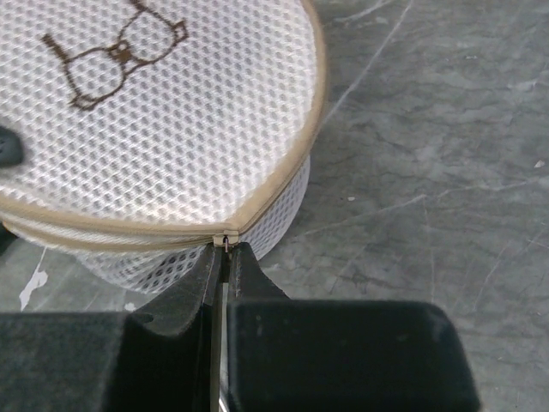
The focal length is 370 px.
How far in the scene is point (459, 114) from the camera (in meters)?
0.258

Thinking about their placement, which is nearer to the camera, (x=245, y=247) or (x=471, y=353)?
(x=245, y=247)

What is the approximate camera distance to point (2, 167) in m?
0.134

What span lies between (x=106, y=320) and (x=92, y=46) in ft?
0.491

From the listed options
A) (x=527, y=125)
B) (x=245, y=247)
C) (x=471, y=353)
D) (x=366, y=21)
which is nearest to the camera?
(x=245, y=247)

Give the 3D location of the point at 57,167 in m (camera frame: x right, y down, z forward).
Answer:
(-0.083, -0.015, 0.135)

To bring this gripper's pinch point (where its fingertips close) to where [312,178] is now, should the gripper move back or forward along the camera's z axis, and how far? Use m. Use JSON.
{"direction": "forward", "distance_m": 0.112}

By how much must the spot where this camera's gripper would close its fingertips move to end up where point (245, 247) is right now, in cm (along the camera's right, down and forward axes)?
(0.7, -0.3, -1.8)

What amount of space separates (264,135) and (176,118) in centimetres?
3.5

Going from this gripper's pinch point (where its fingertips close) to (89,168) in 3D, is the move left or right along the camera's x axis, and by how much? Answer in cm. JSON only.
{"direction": "left", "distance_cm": 5.3}

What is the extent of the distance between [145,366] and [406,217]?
231mm

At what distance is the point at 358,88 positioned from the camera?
0.885 ft

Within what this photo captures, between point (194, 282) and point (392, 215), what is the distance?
18.2cm

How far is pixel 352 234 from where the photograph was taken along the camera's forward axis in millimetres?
250

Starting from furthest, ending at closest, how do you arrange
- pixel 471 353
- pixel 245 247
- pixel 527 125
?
1. pixel 527 125
2. pixel 471 353
3. pixel 245 247

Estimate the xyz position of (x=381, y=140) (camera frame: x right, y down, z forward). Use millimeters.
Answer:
(72, -45, 260)

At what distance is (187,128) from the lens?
0.144 metres

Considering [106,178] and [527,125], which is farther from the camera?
[527,125]

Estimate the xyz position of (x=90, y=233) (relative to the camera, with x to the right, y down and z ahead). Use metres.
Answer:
(-0.067, 0.010, 0.131)

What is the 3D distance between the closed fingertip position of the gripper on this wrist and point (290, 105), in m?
0.063

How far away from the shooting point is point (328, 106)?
27.0 centimetres

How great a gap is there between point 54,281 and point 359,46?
11.28 inches

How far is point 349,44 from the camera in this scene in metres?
0.278

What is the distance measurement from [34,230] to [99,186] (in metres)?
0.032

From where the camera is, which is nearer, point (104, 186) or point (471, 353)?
point (104, 186)

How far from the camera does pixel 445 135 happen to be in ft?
0.840

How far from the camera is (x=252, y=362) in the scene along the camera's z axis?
31 mm
